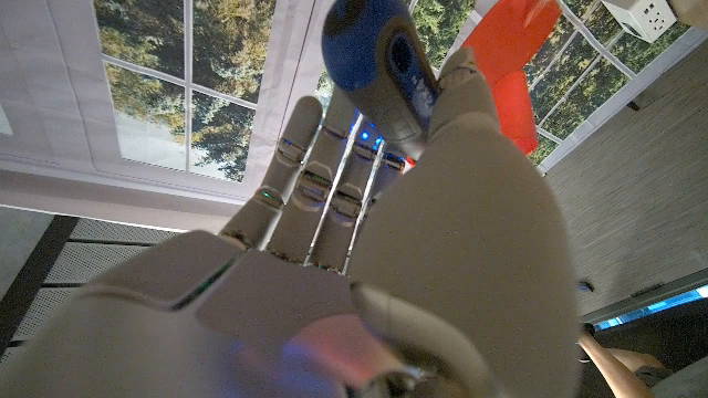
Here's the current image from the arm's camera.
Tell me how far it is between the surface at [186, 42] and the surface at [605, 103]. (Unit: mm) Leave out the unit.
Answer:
1034
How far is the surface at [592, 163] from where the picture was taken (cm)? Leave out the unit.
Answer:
153.3
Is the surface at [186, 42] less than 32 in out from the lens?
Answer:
Yes.
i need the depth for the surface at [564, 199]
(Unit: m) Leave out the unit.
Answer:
1.643
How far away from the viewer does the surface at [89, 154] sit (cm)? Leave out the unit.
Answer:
50.0
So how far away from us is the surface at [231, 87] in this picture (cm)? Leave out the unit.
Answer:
46.5
